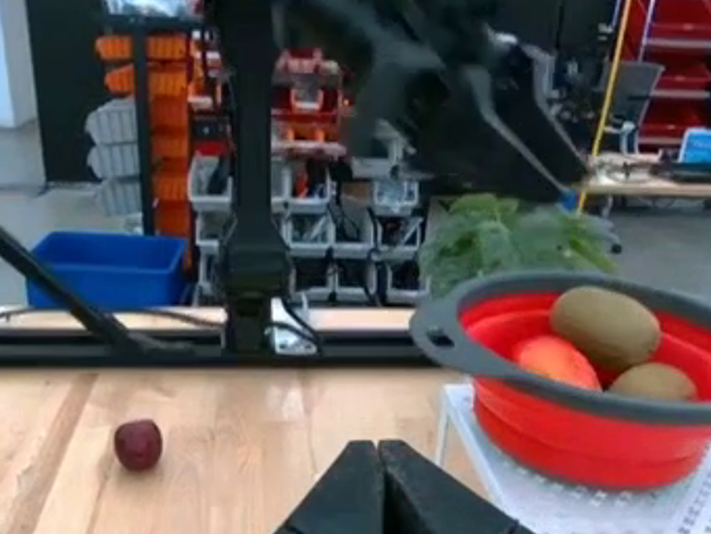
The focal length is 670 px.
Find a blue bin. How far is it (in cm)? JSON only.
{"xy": [117, 265], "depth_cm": 265.8}
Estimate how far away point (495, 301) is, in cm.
48.0
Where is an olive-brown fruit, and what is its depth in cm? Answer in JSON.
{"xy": [603, 320], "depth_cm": 44.4}
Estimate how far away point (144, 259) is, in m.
2.662
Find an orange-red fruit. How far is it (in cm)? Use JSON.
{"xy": [547, 357], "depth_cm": 42.9}
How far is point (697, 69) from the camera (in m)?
4.747
